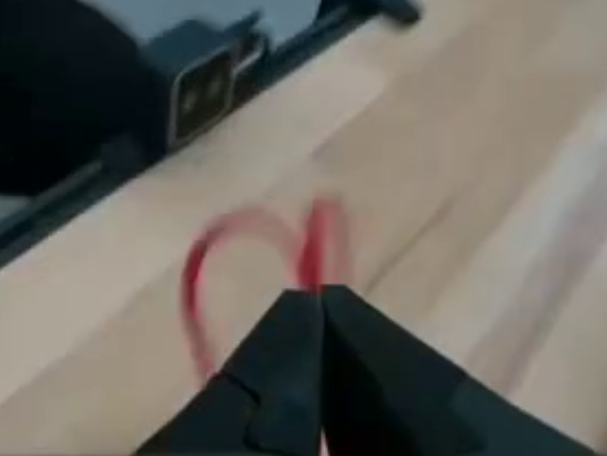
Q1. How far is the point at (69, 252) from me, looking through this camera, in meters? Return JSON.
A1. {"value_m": 0.28}

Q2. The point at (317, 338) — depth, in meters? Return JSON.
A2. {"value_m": 0.09}

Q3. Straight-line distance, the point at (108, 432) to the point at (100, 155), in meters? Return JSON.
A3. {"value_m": 0.13}

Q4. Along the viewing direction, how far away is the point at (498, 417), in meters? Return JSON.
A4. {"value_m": 0.07}

